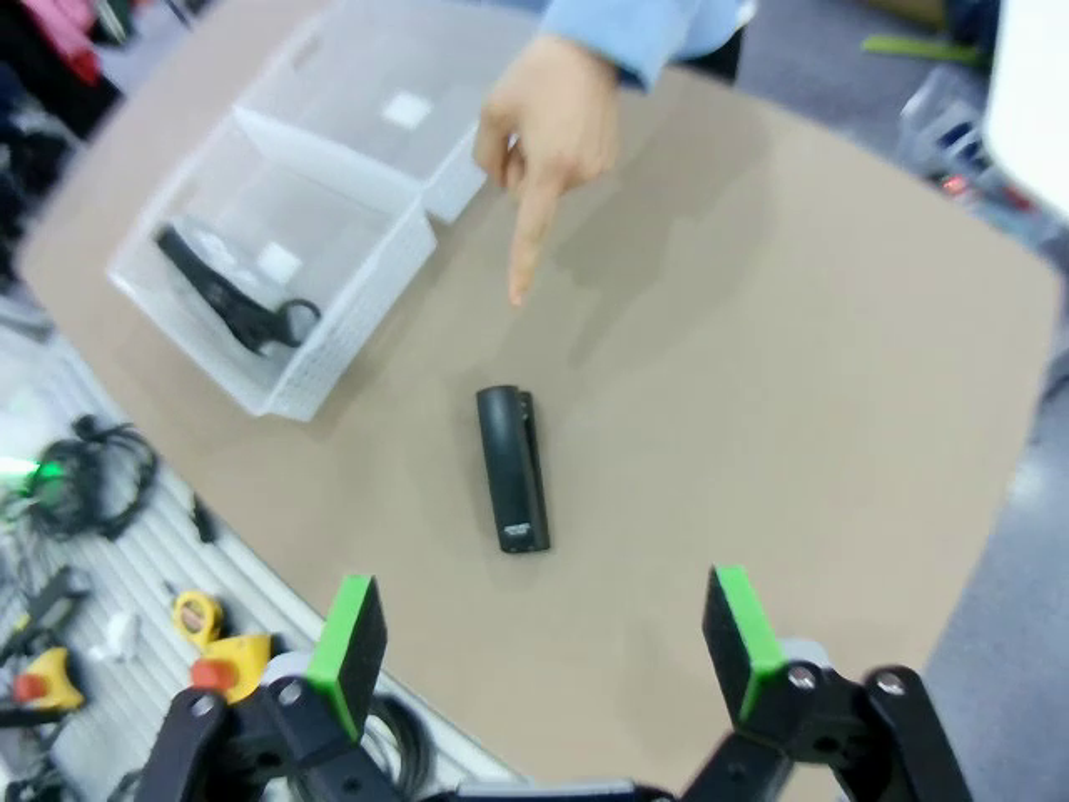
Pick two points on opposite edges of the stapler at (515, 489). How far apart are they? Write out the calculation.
Physical size ≈ 11.3 cm
Opposite edges: (502, 387), (523, 552)
Apparent size = √((523 − 502)² + (552 − 387)²) = 166 px
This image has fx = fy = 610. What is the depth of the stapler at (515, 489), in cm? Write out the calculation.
Depth = focal length × physical size / apparent size = 610 × 11.3 / 166 = 41.5 cm
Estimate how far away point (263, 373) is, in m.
0.507
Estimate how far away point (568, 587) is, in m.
0.420
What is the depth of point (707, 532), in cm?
41.2
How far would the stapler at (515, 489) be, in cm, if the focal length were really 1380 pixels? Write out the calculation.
Depth = focal length × physical size / apparent size = 1380 × 11.3 / 166 = 93.9 cm
